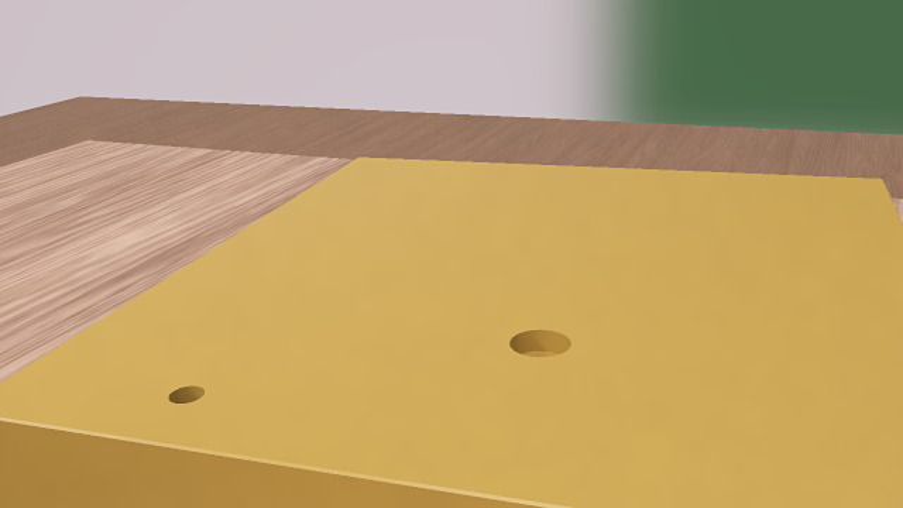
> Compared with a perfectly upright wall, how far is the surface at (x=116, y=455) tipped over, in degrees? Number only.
0
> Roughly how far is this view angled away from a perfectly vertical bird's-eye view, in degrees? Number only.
69
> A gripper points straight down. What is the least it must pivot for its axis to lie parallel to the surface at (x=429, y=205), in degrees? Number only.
90
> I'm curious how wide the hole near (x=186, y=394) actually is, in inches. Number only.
0.3
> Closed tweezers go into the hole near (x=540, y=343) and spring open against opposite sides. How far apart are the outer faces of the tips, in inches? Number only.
0.6
